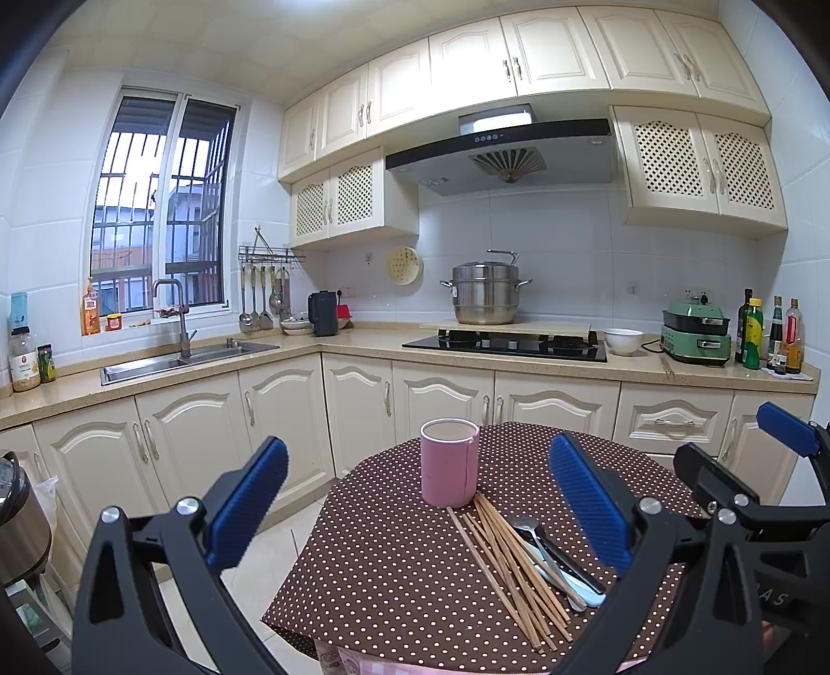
Input: Set the gripper width for the pink cup located at (449, 462): how wide is it in meters? Round it.
Output: 0.08 m
Input: How far is it from the black hob located at (506, 346) over to the white bowl located at (623, 341) in meters? Round it.
Output: 0.42 m
Input: Please tell me whether the steel pot located at (485, 294) or the white bowl located at (623, 341) is farther from the camera.
Output: the steel pot
Input: Depth check: which is nearer the camera, the black hob located at (506, 346) or the brown polka-dot cloth located at (395, 566)?
Output: the brown polka-dot cloth
Input: Give me the depth of the pink cup located at (449, 462). (in meters) Round it.
Output: 0.40 m
